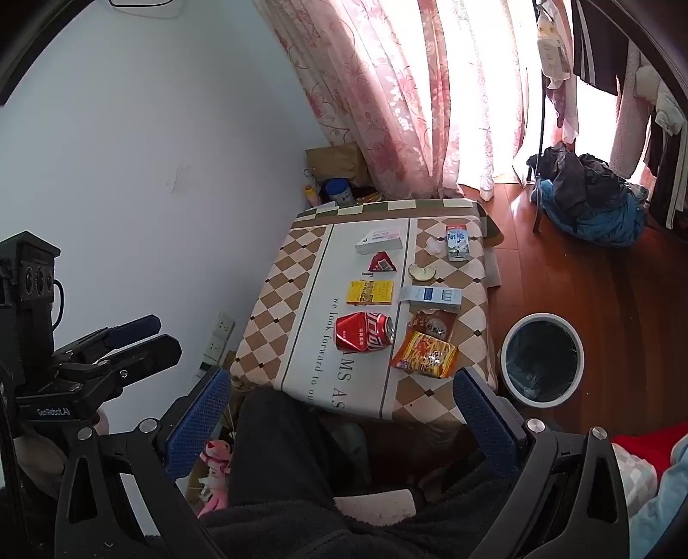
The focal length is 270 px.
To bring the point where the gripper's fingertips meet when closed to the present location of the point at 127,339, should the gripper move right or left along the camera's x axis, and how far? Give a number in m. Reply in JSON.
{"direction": "left", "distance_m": 0.187}

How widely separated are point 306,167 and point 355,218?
846mm

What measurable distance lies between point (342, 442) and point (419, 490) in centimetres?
44.0

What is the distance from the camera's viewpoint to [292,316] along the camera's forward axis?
2.116 feet

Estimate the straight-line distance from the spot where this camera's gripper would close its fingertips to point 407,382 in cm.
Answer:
37.9

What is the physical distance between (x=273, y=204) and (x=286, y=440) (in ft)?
3.46

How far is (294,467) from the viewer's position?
39.1cm

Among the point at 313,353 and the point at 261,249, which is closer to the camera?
the point at 313,353

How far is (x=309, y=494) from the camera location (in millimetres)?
355

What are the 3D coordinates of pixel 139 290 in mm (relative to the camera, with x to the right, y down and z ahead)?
(-635, -4, 658)

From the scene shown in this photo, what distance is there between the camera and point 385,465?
2.403ft

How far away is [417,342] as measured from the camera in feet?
1.58

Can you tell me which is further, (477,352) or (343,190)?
(343,190)

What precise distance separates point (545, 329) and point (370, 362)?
1.690ft

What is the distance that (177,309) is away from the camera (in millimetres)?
791

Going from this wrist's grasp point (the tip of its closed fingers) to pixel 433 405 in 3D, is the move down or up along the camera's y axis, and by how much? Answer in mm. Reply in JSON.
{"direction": "down", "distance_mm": 165}

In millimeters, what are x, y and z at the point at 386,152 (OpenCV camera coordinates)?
(204, -640, 1082)

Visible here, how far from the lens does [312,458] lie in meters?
0.44

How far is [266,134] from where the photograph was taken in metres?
1.08

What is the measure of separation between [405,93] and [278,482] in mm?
1288

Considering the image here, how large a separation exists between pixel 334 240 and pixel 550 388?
801 millimetres

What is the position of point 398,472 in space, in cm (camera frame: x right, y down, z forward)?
(18.4, 58.5, 70.2)

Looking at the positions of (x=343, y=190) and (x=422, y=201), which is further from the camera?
(x=343, y=190)

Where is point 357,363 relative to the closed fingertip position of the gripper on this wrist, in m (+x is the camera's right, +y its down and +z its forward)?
(0.030, 0.107, 0.389)

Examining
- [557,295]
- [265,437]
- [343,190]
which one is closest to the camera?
[265,437]

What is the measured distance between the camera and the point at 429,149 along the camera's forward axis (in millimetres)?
1058

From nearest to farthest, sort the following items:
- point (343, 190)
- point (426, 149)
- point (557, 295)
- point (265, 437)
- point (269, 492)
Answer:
point (269, 492) < point (265, 437) < point (557, 295) < point (426, 149) < point (343, 190)
